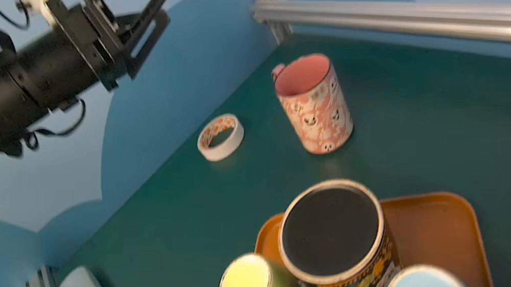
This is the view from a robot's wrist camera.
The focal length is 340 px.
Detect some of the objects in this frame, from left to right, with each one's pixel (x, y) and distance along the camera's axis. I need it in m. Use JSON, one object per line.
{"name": "white tape roll", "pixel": [221, 123], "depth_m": 0.690}
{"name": "pink mug", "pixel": [308, 89], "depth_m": 0.474}

